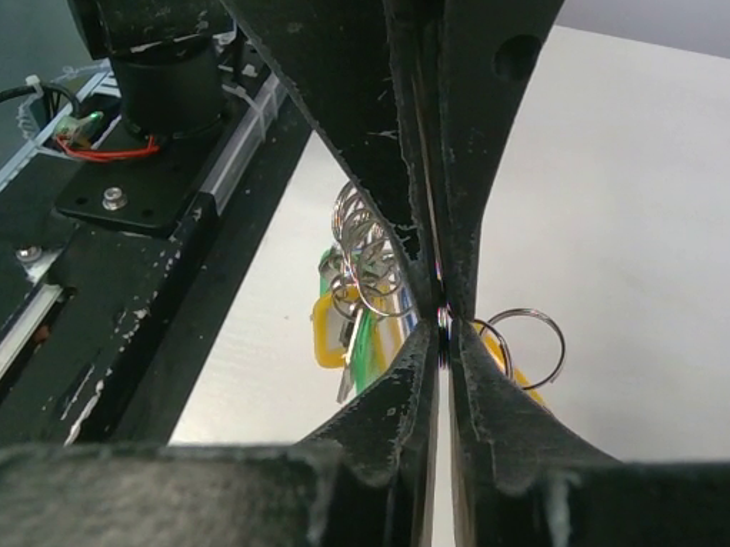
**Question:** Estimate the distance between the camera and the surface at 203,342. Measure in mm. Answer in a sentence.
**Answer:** In camera coordinates, the surface at 203,342 has a depth of 345 millimetres.

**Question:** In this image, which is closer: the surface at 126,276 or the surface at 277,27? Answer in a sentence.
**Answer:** Depth-wise, of the surface at 126,276 and the surface at 277,27, the nearer is the surface at 277,27.

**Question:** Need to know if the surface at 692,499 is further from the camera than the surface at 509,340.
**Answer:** nope

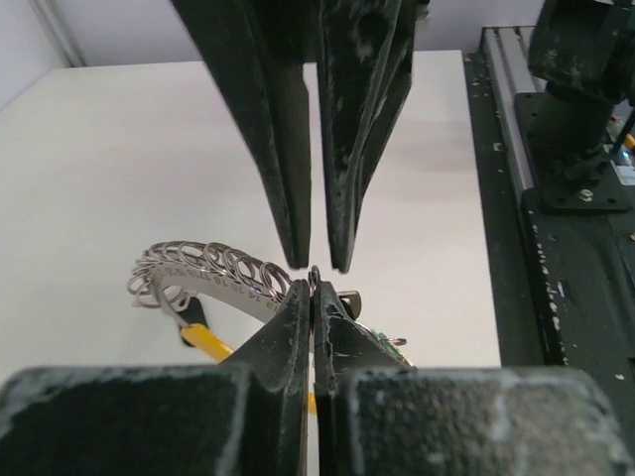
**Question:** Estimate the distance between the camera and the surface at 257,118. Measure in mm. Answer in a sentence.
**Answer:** In camera coordinates, the surface at 257,118 has a depth of 118 millimetres.

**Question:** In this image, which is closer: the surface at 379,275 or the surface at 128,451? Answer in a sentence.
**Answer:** Depth-wise, of the surface at 379,275 and the surface at 128,451, the nearer is the surface at 128,451.

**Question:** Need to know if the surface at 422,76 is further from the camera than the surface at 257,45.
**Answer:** yep

